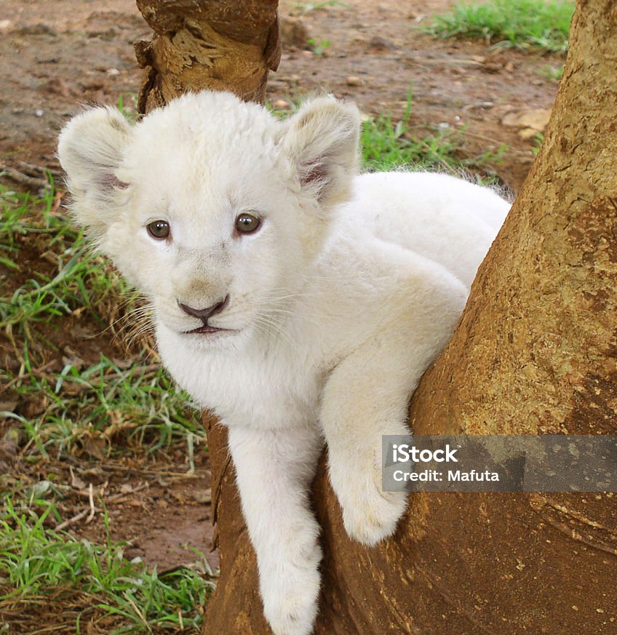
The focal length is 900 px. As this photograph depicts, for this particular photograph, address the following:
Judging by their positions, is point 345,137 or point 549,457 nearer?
point 549,457

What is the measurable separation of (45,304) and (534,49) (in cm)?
557

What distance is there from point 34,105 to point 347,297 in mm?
4893

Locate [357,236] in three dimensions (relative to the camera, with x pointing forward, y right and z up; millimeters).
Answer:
(2972, 163, 270)

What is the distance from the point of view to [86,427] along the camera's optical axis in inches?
199

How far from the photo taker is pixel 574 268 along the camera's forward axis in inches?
77.1

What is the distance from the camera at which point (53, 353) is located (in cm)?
539

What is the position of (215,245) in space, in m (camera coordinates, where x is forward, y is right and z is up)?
(2.49, -0.26, 0.20)

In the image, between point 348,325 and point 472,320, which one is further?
point 348,325

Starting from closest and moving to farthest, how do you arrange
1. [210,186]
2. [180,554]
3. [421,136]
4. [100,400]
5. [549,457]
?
[549,457] → [210,186] → [180,554] → [100,400] → [421,136]

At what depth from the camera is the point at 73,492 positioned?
4.71 meters

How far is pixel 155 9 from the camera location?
282 centimetres

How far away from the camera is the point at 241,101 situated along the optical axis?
9.51 feet

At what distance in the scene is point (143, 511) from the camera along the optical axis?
473 centimetres

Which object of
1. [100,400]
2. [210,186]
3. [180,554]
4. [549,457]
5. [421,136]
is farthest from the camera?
[421,136]

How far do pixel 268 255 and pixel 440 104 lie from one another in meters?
5.19

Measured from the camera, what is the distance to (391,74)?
811 centimetres

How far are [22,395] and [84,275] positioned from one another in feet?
2.71

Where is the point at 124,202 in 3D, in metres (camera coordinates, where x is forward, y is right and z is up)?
(2.78, -0.57, 0.35)

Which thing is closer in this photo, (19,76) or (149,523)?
(149,523)

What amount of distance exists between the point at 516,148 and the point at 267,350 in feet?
13.9

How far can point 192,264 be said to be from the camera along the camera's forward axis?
246 cm

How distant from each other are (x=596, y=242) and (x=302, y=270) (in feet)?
3.44
